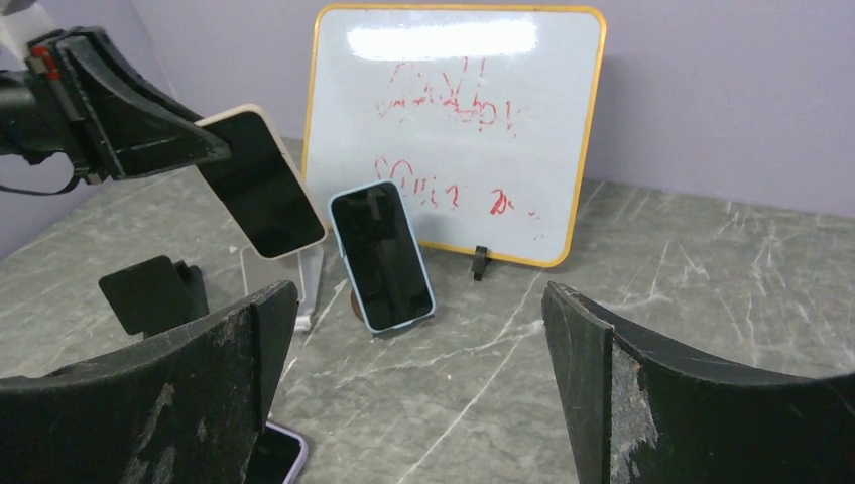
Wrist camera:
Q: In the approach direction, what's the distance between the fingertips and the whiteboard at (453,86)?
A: That'd be 379 mm.
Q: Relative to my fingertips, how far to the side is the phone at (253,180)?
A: Approximately 161 mm to the left.
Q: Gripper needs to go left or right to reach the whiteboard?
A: Right!
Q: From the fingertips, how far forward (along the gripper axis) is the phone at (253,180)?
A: About 216 mm along the axis.
